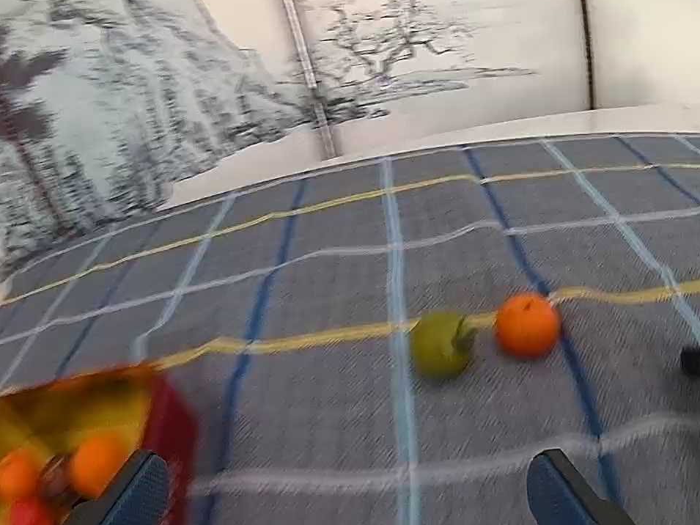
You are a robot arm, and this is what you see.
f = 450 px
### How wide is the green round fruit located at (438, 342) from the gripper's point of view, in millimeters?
34 mm

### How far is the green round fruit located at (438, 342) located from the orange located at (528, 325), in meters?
0.052 m

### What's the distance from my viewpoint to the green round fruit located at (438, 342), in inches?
9.5 in

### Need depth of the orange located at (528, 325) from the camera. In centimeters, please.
23.6 cm

